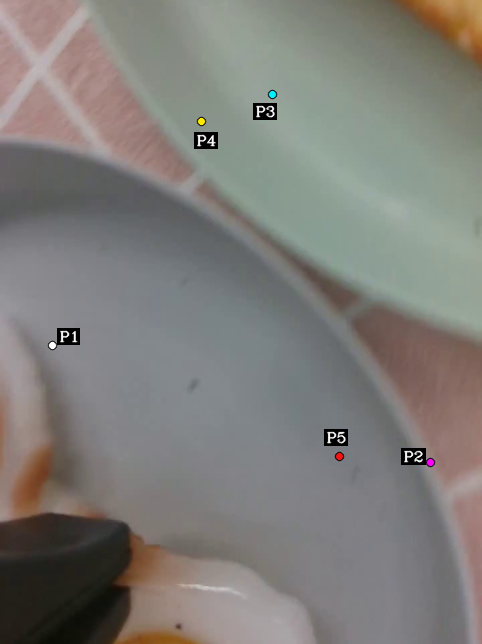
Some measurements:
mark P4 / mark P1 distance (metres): 0.07
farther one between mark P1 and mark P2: mark P1
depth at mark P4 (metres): 0.11
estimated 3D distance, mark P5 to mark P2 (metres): 0.02
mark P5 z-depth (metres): 0.14
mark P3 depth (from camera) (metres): 0.11
